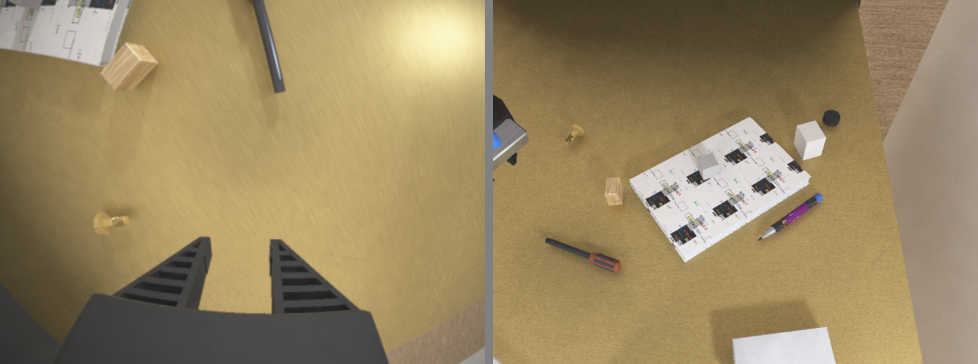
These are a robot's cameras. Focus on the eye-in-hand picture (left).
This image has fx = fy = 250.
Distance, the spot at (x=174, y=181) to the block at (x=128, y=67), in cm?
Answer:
10.9 cm
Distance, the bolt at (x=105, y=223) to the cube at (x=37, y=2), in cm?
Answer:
24.0 cm
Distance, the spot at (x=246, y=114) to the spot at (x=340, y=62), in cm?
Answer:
8.9 cm
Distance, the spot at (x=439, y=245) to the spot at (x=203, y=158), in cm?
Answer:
29.3 cm
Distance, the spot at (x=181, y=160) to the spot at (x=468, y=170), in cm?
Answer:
30.3 cm
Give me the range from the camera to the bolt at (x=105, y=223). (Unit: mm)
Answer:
229 mm
